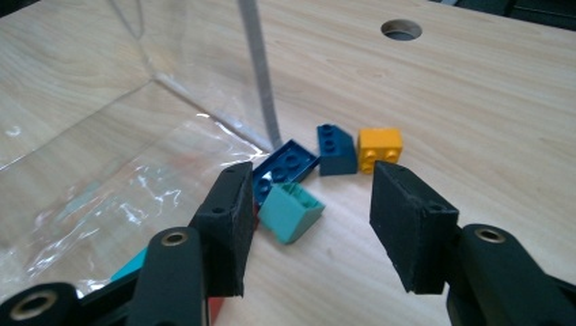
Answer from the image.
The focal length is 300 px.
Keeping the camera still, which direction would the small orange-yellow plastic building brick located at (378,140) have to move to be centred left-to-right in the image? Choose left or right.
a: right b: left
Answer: b: left
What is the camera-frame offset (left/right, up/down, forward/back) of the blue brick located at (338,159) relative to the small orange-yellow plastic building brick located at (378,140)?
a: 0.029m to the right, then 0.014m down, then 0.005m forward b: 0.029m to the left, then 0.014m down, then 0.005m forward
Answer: b: 0.029m to the left, then 0.014m down, then 0.005m forward
